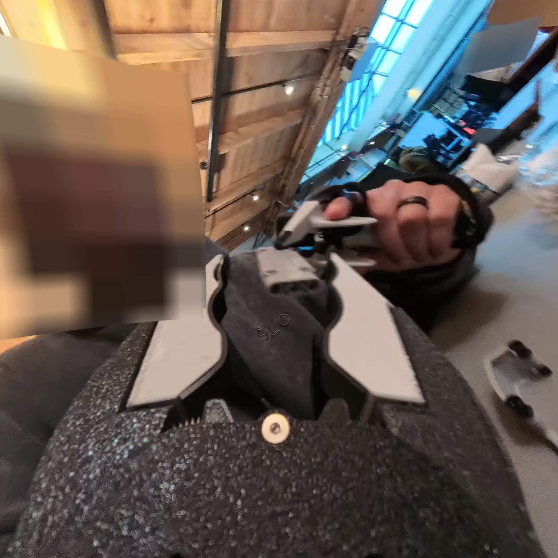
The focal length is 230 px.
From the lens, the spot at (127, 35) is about 207.5cm away.
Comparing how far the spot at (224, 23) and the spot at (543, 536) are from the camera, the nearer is the spot at (543, 536).
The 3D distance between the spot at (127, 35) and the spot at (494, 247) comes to 320.4cm.
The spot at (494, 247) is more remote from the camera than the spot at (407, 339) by 21.3cm.
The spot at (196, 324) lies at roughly 8.4cm from the camera.
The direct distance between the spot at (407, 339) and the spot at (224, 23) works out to 329.7cm.
